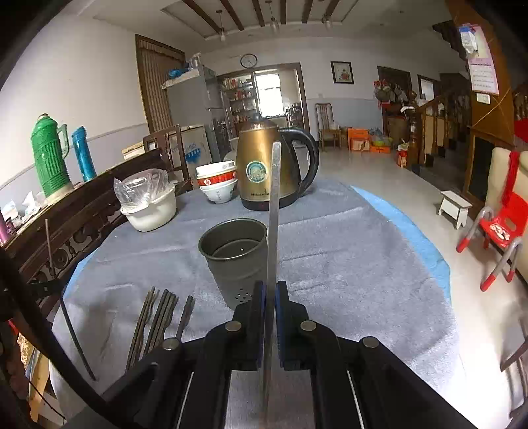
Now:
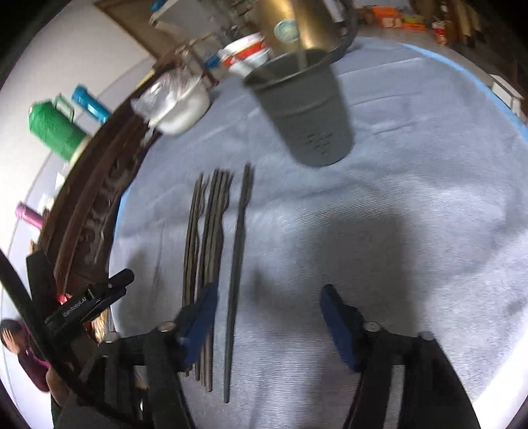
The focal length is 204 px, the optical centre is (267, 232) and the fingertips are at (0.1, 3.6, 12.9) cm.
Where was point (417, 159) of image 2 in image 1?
[320, 315]
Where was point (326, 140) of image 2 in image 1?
[248, 299]
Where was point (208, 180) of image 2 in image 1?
[158, 294]
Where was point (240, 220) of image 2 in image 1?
[177, 339]
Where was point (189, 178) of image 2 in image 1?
[143, 284]
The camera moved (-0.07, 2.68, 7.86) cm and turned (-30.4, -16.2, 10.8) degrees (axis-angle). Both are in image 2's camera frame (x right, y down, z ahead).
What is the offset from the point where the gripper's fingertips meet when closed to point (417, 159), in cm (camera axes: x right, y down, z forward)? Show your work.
In image 1: (320, 315)
Lens distortion: too large to triangulate
Estimated depth: about 13.8 cm
Right of the camera: about 13.7 cm
Down from the camera: about -6.6 cm
Offset = (right, down, depth) - fingertips = (13.7, -6.6, 13.8) - (0.1, 3.6, 12.9) = (13.6, -10.2, 0.9) cm
Between the fingers? no
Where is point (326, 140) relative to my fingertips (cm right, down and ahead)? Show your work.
In image 1: (248, 299)
Lens distortion: too large to triangulate
Estimated depth: about 16.2 cm
Right of the camera: about 5.3 cm
Down from the camera: about -8.2 cm
Offset = (right, down, depth) - fingertips = (5.3, -8.2, 16.2) - (0.1, 3.6, 12.9) = (5.2, -11.8, 3.3) cm
Between the fingers? no
